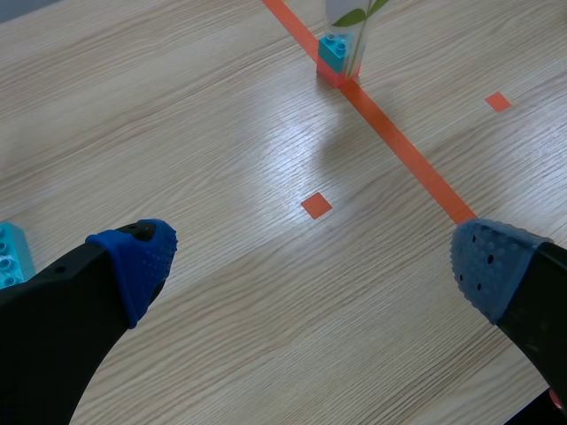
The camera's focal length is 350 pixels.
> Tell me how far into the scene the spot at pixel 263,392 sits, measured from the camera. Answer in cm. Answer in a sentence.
From where the picture was taken, the spot at pixel 263,392 is about 25.1 centimetres away.
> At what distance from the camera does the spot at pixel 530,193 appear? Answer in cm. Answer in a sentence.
In camera coordinates, the spot at pixel 530,193 has a depth of 30.6 centimetres.
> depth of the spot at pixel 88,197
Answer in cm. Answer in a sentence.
The camera sees the spot at pixel 88,197 at a depth of 31.2 centimetres.
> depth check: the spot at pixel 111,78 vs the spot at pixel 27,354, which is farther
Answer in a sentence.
Of the two, the spot at pixel 111,78 and the spot at pixel 27,354, the farther is the spot at pixel 111,78.
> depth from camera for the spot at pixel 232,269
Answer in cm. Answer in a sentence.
Measured from the camera, the spot at pixel 232,269 is 28.5 centimetres away.
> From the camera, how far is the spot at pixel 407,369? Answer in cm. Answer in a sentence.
The distance from the camera to the spot at pixel 407,369 is 25.5 centimetres.
